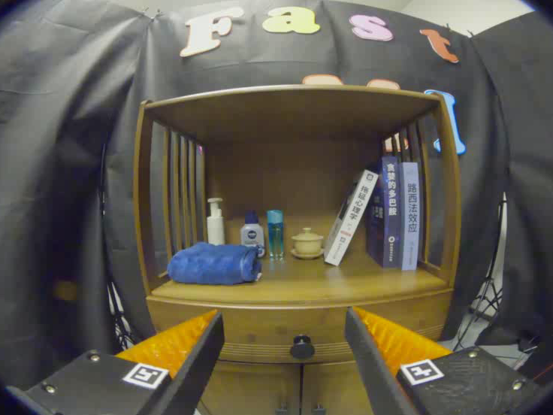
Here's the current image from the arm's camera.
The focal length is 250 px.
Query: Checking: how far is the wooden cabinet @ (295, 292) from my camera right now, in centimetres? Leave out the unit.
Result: 38.9
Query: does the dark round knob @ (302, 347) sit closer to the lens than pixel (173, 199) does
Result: Yep.
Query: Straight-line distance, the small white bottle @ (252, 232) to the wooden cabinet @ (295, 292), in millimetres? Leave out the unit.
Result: 290
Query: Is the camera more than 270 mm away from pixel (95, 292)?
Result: Yep.
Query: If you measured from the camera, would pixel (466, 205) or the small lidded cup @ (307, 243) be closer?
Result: small lidded cup @ (307, 243)
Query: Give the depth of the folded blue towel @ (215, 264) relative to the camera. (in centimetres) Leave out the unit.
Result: 43.1
